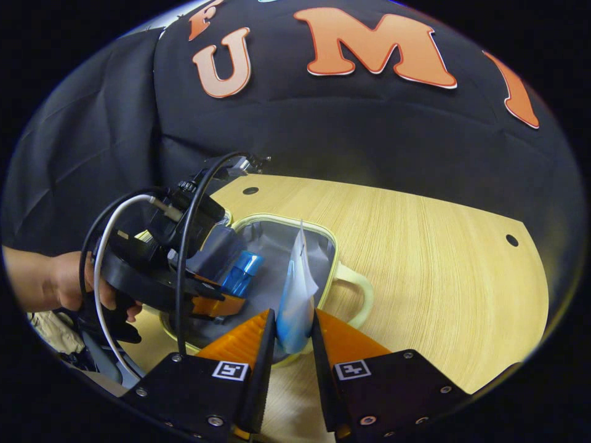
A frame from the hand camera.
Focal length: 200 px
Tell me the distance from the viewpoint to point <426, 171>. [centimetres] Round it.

43 cm.

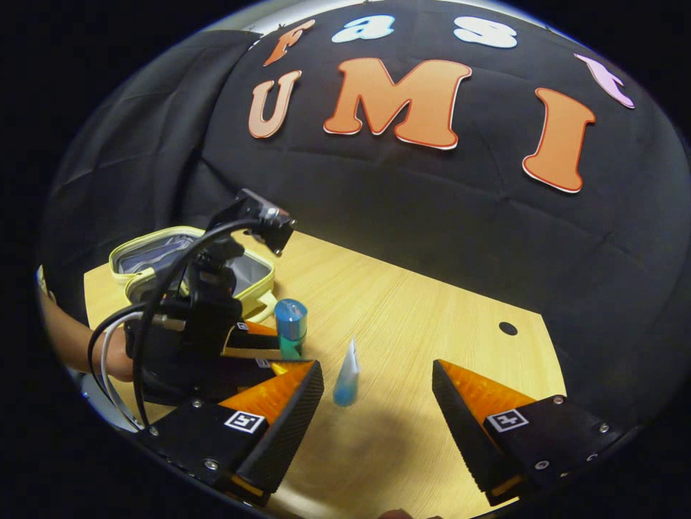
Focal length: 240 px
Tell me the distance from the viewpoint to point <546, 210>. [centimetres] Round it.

35 cm.

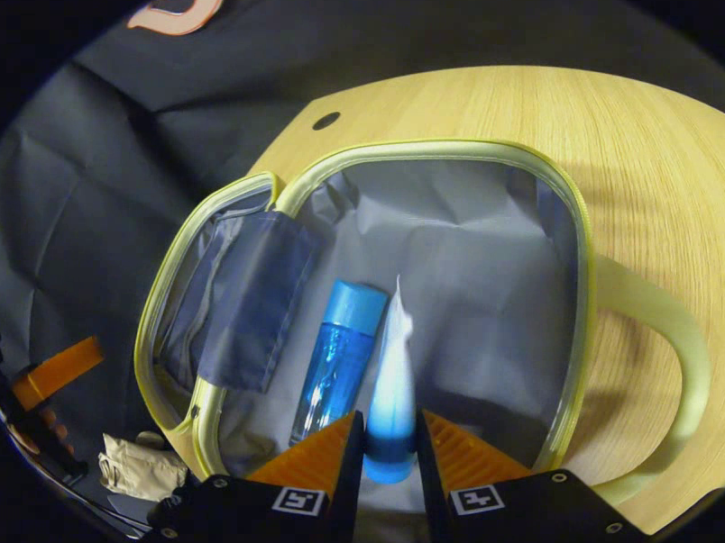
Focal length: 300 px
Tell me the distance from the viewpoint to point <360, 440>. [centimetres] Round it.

11 cm.

